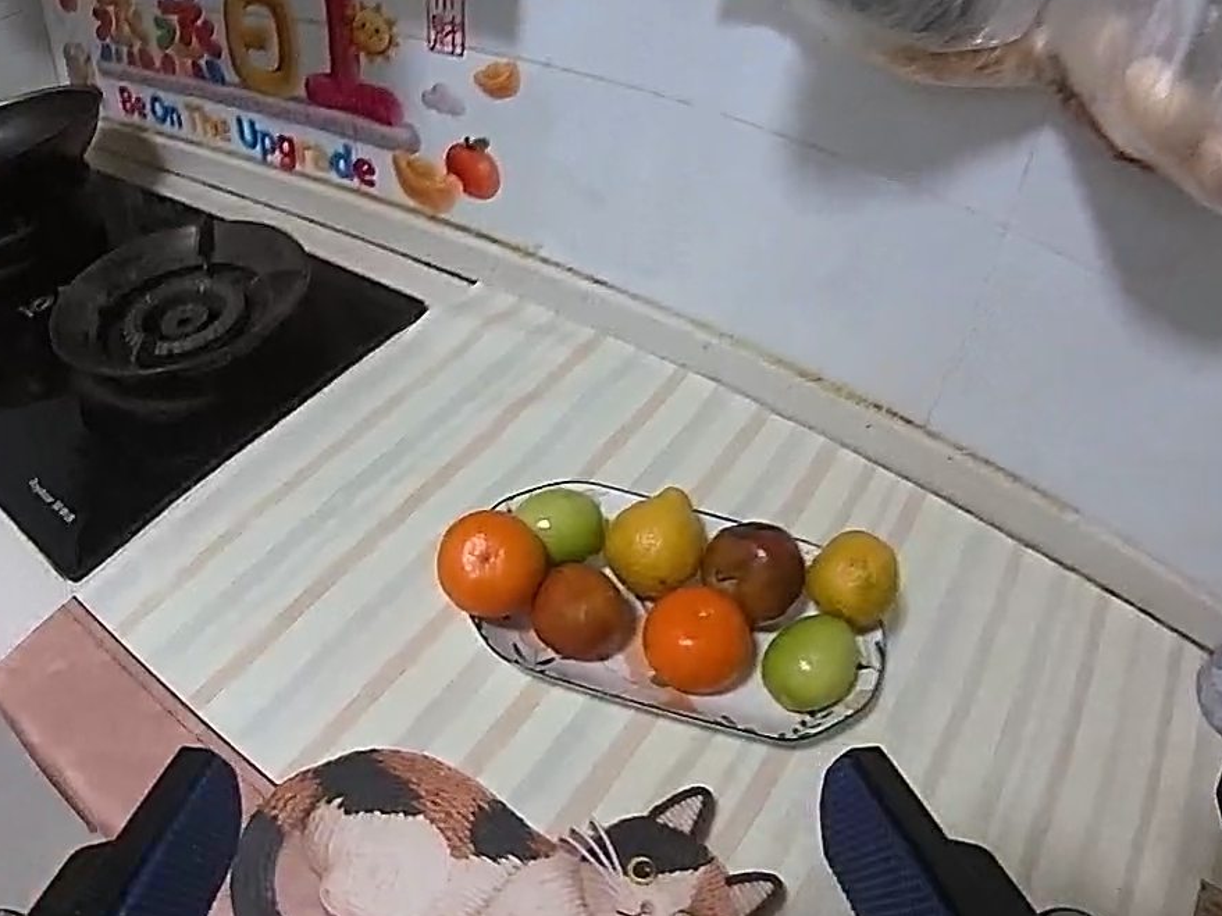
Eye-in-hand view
For a 1.8 in opening, is the orange @ <492, 563> narrow enough?
=> no
I want to know how far the orange @ <492, 563> is from the fruit plate @ <747, 708>.
=> 7.0 in
